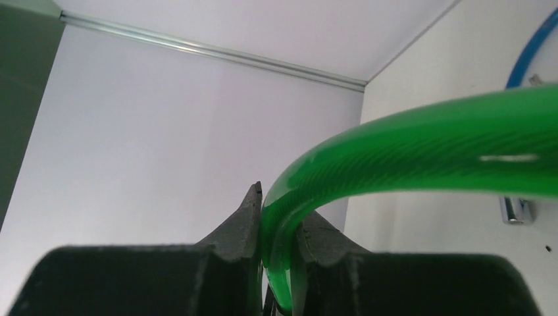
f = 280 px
Measured from the camera, point (x=202, y=70) is 88 cm away.
Of point (x=319, y=121) and point (x=355, y=27), the shallower in depth is point (x=355, y=27).
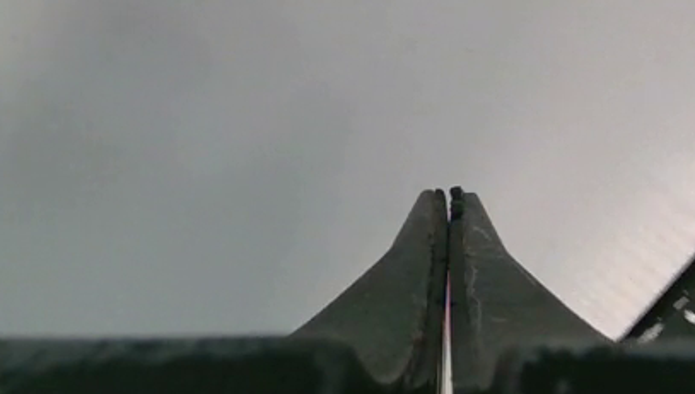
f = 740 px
Measured from the camera, point (x=193, y=137) is 27 cm away.
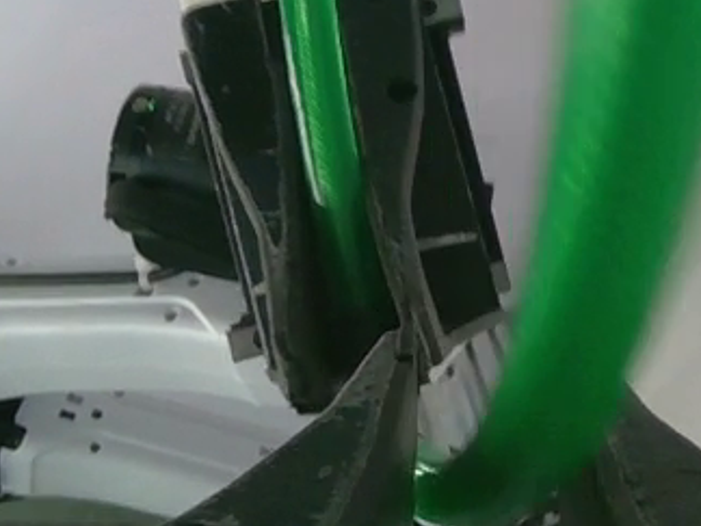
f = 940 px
Measured from the camera, point (x=174, y=133) is 34 cm away.
